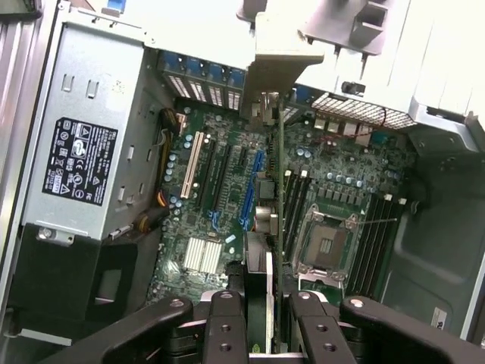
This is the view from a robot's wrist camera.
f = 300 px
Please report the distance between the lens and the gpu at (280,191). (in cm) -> 12.7 centimeters
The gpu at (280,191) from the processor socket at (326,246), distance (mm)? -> 301 millimeters
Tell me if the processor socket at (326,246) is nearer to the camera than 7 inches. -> No
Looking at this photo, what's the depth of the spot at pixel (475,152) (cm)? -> 26.8 centimeters
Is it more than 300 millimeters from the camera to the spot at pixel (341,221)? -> Yes
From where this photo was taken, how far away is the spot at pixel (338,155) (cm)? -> 39.6 centimeters
